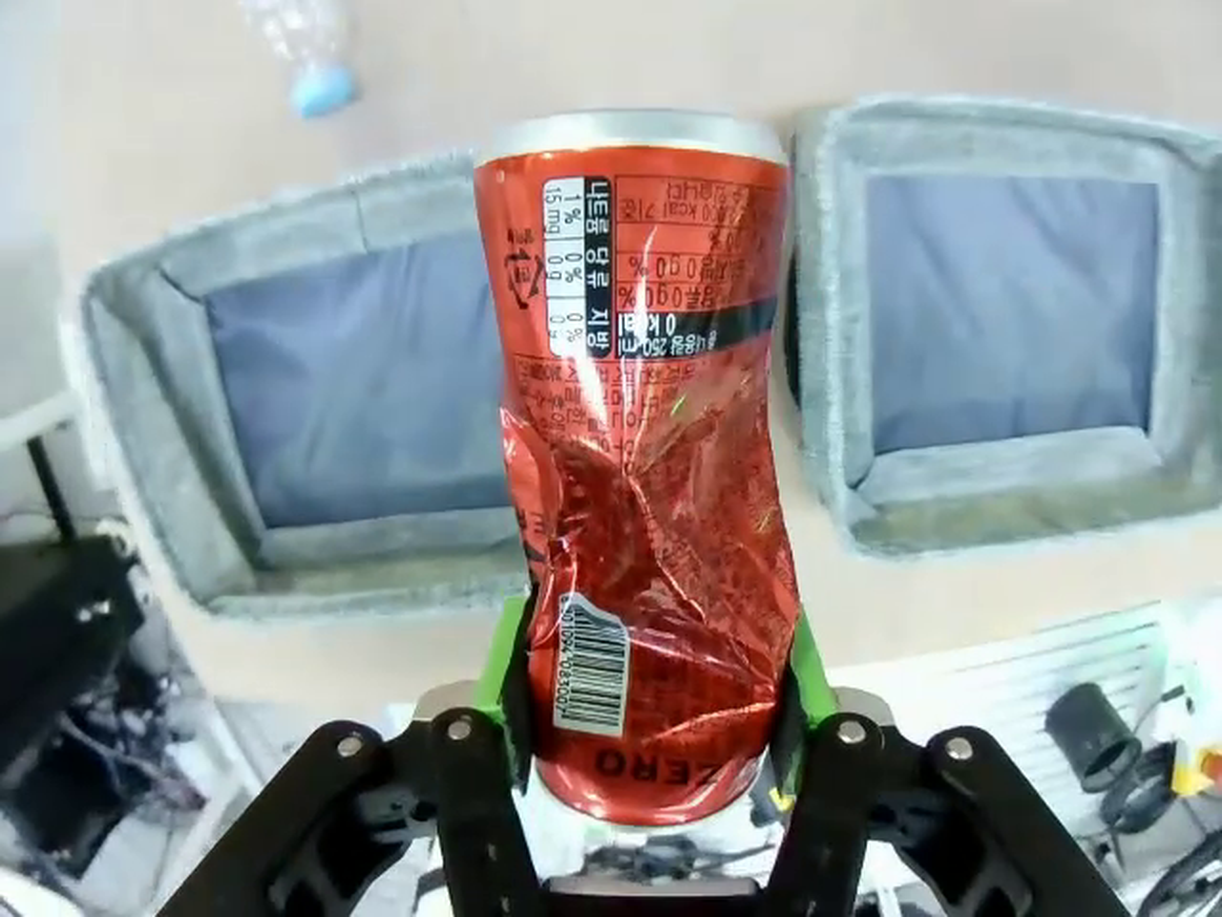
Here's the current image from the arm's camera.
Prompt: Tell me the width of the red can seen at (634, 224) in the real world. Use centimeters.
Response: It measures about 4.4 cm.

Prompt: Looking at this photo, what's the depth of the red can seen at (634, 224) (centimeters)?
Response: Around 8.7 cm.

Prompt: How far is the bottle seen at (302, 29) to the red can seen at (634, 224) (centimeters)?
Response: My estimate is 31.0 cm.

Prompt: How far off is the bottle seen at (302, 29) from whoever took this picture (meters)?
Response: 0.273 m or so.

